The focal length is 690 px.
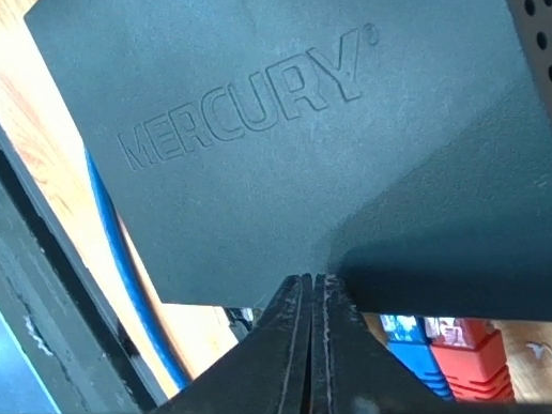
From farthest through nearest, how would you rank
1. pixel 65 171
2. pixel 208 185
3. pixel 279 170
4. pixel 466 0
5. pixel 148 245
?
pixel 65 171 → pixel 148 245 → pixel 208 185 → pixel 279 170 → pixel 466 0

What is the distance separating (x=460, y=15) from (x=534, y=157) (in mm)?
23

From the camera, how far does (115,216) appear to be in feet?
0.942

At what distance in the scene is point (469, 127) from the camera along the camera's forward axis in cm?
10.4

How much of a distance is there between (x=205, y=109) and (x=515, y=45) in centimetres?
7.9

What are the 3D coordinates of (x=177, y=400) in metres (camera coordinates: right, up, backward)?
(-0.011, -0.023, -0.081)

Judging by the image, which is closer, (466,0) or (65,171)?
(466,0)

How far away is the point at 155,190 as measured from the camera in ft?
0.629

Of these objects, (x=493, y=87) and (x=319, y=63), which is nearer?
(x=493, y=87)

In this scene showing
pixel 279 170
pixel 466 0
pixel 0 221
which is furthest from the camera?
pixel 0 221

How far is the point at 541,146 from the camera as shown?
0.315ft

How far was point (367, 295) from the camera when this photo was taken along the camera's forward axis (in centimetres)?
14.1

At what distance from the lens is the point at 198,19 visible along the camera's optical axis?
0.144 meters

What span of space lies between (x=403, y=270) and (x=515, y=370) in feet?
0.174

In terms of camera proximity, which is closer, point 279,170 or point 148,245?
point 279,170

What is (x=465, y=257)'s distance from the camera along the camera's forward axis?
4.56 inches

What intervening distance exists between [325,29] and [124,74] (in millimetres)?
76

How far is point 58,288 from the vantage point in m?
0.374

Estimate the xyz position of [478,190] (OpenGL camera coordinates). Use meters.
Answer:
(0.032, 0.003, -0.108)

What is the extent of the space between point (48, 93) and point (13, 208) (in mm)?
106

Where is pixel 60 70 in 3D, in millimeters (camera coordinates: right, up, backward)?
(-63, 40, -206)

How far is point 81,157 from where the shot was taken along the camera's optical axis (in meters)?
0.290

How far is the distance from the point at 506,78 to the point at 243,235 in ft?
0.279
